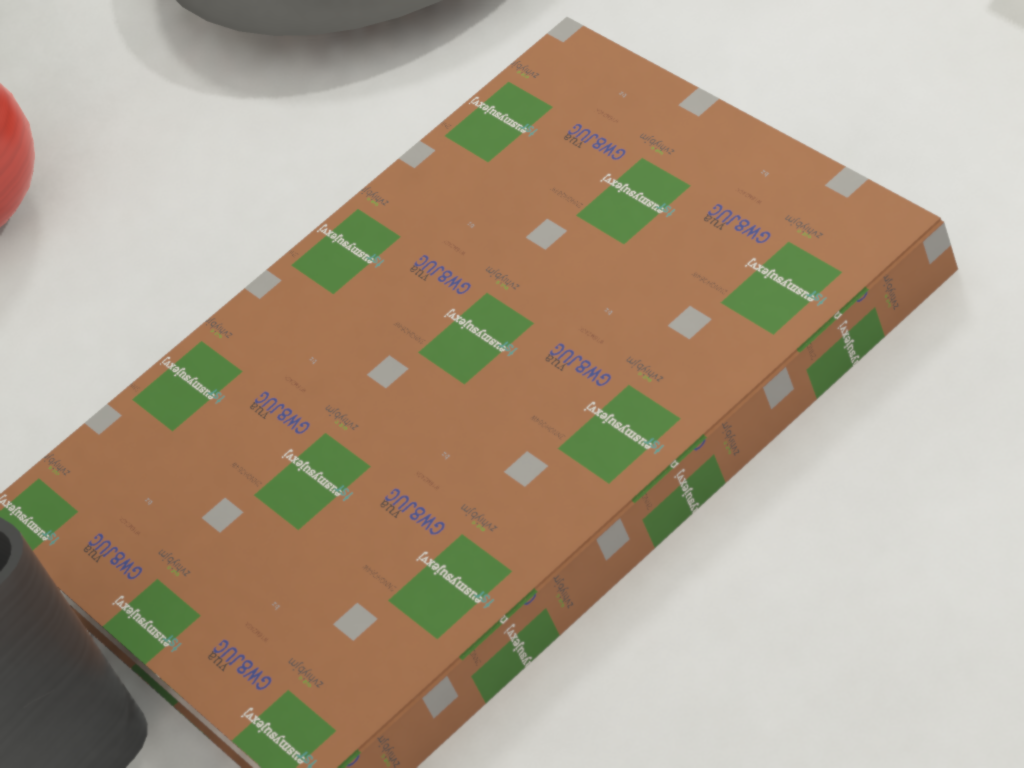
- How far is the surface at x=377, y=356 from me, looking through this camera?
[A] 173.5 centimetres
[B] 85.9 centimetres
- B
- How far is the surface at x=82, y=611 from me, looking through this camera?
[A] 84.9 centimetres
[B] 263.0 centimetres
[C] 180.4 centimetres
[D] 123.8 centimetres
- A
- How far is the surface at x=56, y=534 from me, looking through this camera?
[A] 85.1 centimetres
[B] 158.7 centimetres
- A
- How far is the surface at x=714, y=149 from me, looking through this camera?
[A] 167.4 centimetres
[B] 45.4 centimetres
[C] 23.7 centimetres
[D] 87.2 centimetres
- D
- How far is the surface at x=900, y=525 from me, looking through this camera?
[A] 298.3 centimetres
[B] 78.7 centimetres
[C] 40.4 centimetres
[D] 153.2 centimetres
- B
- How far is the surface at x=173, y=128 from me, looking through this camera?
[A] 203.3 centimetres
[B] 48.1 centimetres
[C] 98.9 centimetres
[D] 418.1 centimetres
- C
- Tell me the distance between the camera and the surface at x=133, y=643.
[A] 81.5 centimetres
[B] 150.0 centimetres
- A
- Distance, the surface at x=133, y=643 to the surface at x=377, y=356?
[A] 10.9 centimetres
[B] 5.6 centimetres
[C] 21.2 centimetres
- A
